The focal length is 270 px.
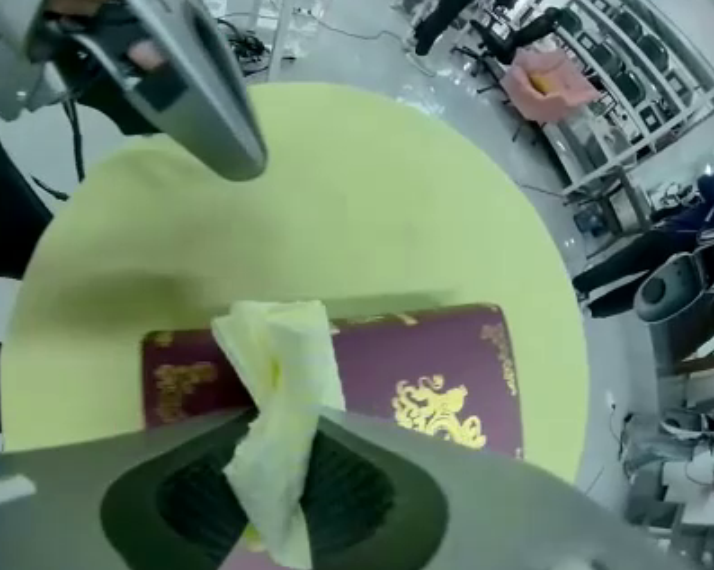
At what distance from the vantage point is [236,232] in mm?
169

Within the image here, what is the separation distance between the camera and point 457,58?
2.449 metres

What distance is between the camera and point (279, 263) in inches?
6.91

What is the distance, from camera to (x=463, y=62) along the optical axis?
2.466m

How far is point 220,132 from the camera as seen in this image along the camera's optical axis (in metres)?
0.099

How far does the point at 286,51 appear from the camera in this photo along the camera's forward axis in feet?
4.429

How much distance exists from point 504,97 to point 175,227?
11.815 ft

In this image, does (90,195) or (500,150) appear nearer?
(90,195)

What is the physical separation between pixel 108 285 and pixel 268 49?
5.871 feet

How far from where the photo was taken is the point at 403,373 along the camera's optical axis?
0.138 m

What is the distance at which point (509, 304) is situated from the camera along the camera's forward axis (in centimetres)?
27.0

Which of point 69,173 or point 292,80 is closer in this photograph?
point 69,173

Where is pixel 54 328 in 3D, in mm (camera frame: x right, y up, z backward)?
(-185, -31, -102)

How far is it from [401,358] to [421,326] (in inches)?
0.90

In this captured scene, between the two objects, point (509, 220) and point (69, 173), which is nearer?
point (509, 220)

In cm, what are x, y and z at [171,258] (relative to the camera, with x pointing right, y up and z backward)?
(-11.8, 1.7, -14.7)

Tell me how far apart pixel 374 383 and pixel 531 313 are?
0.786 feet

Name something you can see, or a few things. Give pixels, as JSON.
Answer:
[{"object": "pale yellow cloth", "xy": [277, 398]}]
